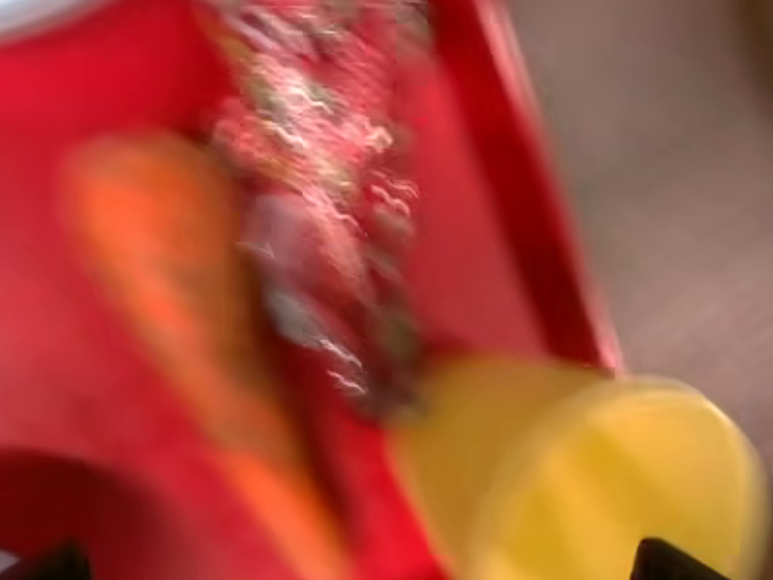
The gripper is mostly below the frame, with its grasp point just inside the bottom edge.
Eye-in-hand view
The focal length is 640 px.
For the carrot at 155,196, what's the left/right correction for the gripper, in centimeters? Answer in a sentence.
The horizontal offset in the image from the tool tip to the carrot at 155,196 is 4.7 centimeters left.

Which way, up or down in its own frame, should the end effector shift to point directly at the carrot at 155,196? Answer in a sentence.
In the tool frame, pointing straight at the carrot at 155,196 requires the gripper to move up.

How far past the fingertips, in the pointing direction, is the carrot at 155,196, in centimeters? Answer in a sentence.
Depth-wise, along the approach, the carrot at 155,196 lies in front of the fingers by 7.3 centimeters.

